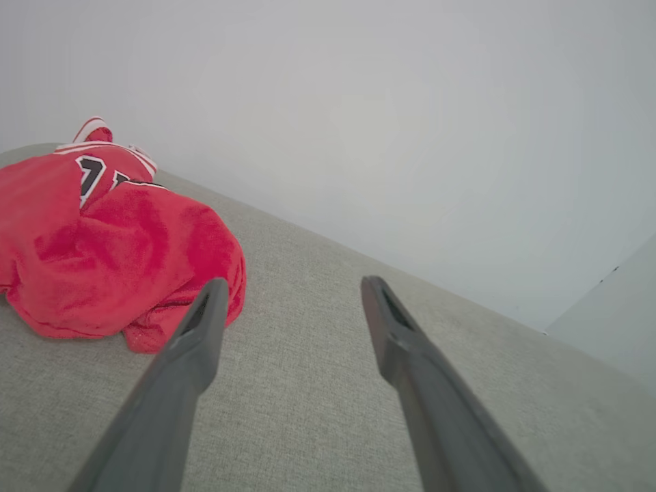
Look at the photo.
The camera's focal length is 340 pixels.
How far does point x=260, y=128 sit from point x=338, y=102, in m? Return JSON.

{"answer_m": 0.135}

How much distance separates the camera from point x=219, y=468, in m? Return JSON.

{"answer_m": 0.188}

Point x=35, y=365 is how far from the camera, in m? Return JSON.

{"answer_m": 0.181}

